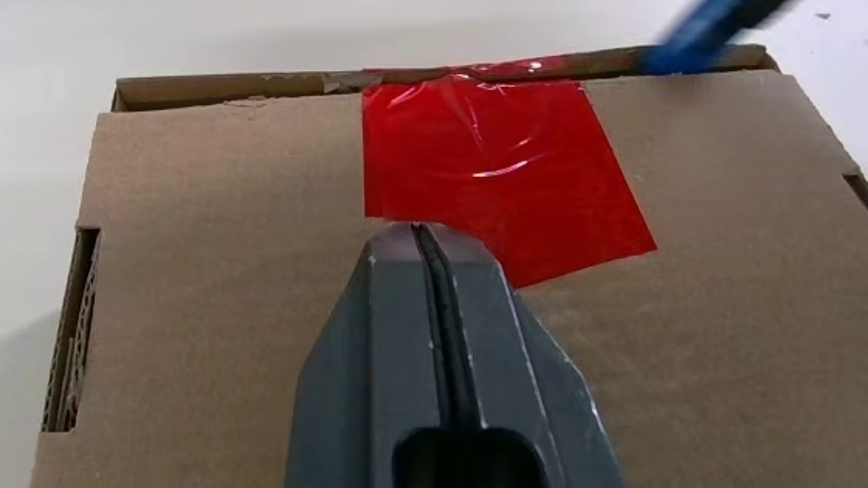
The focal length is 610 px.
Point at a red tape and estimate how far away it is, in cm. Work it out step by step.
Position in the image: (495, 168)
Edge pixels: (365, 182), (626, 182)
Size in the image = 626 - 365 = 261 px
True size ≈ 5.1 cm
Depth = focal length · true size / size in the image = 610 · 5.1 / 261 = 11.9 cm
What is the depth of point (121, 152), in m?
0.119
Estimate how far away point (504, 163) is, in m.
0.121
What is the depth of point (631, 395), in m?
0.093
